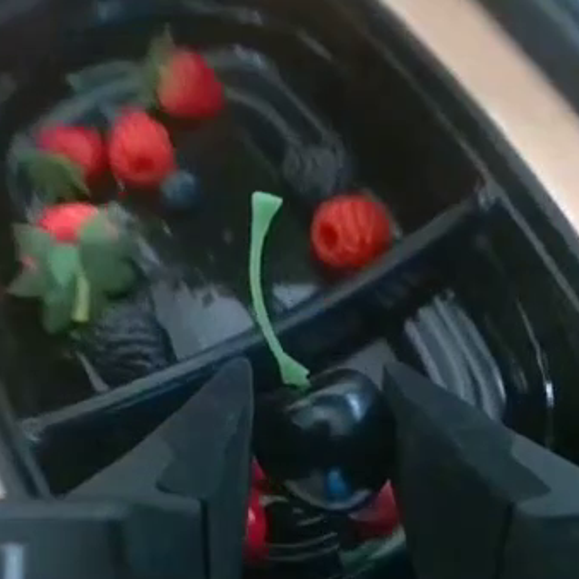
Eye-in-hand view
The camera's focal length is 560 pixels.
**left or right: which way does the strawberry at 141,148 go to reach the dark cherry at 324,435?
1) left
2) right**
2) right

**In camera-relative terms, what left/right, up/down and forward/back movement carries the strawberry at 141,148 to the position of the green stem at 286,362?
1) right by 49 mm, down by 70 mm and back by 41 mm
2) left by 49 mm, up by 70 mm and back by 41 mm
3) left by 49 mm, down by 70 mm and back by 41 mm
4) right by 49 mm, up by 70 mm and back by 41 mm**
1) right by 49 mm, down by 70 mm and back by 41 mm

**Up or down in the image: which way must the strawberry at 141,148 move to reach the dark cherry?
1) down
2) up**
1) down

